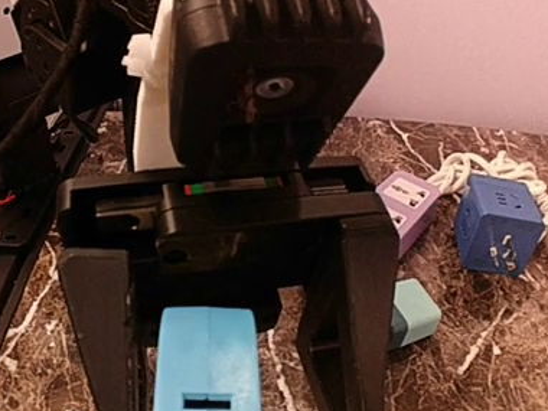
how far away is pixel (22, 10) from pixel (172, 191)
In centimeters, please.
about 15.1cm
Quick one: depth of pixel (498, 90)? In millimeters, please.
about 646mm
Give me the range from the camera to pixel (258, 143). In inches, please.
about 5.0in
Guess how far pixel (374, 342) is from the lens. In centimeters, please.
about 12.9cm
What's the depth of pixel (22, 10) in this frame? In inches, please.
about 8.3in
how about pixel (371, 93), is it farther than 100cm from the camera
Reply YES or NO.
NO
